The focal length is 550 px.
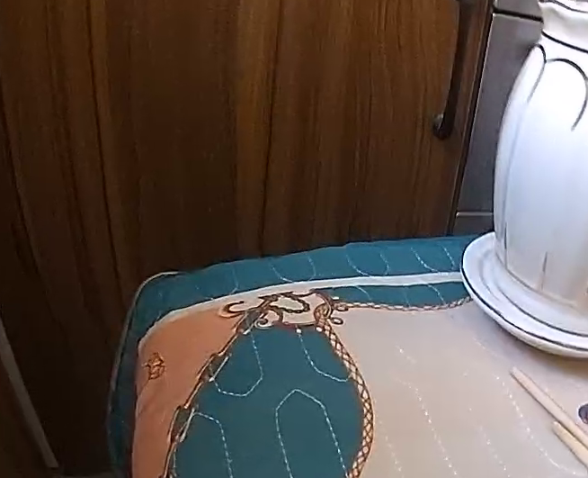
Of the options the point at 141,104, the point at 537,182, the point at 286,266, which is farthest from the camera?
the point at 141,104

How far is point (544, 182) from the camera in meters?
0.194

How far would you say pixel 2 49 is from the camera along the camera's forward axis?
396 millimetres

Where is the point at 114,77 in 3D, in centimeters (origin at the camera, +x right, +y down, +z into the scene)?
(-14.8, -13.8, 43.0)

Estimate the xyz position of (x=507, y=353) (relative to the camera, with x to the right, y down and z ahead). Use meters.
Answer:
(0.095, 0.049, 0.229)

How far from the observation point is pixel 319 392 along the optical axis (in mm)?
203

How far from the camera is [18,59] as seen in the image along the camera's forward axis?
0.403m

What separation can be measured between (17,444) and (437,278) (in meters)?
0.474

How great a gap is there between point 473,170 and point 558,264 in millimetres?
348

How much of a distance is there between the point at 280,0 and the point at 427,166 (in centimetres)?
21.1

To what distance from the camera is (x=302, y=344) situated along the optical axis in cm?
22.5

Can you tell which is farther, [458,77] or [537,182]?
[458,77]

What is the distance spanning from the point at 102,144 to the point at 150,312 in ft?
0.796

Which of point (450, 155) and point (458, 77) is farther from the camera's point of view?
point (450, 155)

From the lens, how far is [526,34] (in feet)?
1.540

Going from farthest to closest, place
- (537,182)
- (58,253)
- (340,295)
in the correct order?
(58,253), (340,295), (537,182)

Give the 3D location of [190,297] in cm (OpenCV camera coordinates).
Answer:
(-5.0, 2.7, 26.3)

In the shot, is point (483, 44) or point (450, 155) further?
point (450, 155)

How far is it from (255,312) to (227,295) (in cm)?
2.1

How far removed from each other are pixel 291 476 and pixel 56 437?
0.532m

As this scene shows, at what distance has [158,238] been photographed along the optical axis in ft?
1.663

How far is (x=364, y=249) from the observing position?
0.296 meters

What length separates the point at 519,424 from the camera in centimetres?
19.3
